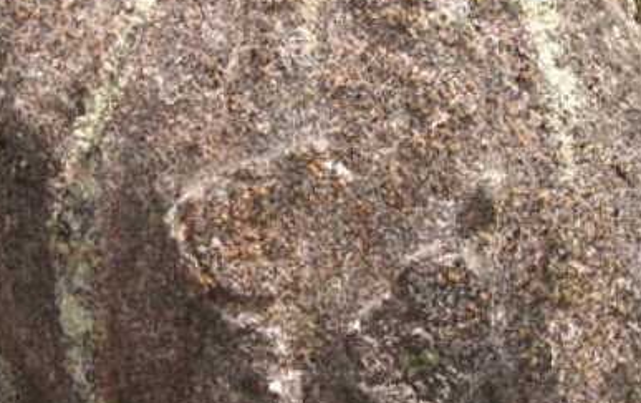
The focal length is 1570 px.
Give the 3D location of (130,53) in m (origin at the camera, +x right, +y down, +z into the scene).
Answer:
(-1.13, -0.88, 9.32)

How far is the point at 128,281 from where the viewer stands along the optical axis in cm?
906

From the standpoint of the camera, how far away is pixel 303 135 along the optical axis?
8823 millimetres

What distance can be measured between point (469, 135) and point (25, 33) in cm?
285

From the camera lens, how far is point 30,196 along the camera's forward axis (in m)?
9.46

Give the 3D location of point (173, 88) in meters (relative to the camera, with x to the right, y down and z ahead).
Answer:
(-0.86, -0.66, 9.12)

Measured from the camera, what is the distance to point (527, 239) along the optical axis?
8822mm

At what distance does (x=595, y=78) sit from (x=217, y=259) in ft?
7.97

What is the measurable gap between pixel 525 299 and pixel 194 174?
200cm

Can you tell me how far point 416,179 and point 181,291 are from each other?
1460mm

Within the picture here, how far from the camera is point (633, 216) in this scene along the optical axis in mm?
9008

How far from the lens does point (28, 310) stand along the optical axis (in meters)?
9.63

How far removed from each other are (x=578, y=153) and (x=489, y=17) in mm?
931

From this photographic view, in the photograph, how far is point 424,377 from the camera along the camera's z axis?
8.69 m

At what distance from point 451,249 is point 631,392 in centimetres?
140

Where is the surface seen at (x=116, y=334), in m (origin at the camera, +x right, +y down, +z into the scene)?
(-1.19, 0.77, 9.16)

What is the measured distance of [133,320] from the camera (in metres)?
9.06

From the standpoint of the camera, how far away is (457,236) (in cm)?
870
